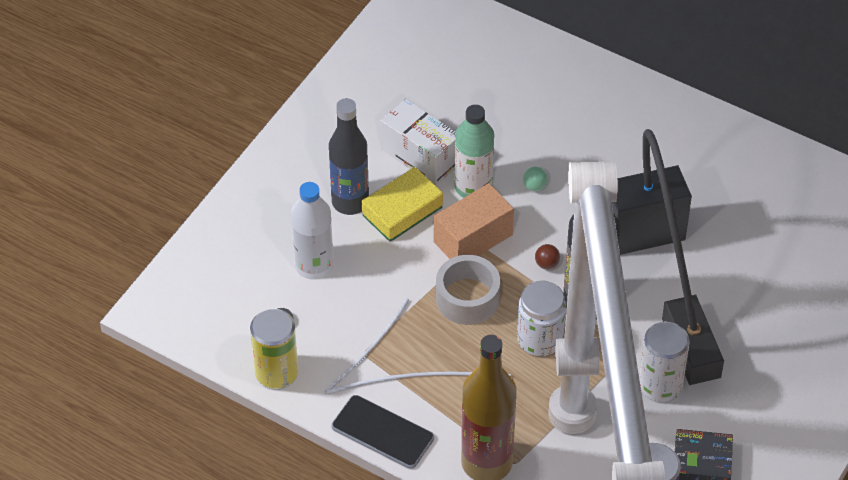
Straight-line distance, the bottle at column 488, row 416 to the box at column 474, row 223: 0.4 meters.
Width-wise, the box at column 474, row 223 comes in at 0.1 meters.
